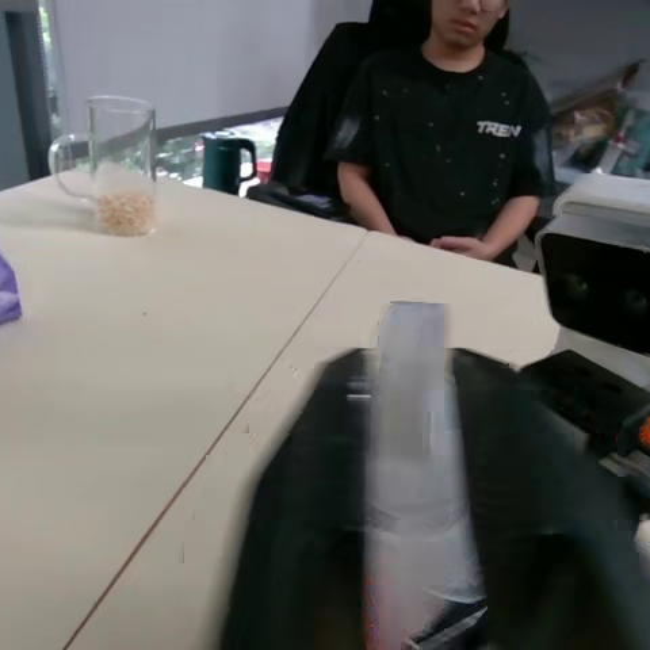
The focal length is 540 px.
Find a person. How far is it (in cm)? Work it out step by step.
Pixel: (447, 129)
Opposite edges: (348, 90), (551, 146)
Size in pixels = √((551 - 348)² + (146 - 90)²) = 211 px
Physical size ≈ 41.8 cm
Depth = focal length × physical size / size in pixels = 540 × 41.8 / 211 = 107.0 cm
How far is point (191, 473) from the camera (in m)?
0.285
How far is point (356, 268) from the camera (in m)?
0.553
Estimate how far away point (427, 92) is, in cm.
102.7
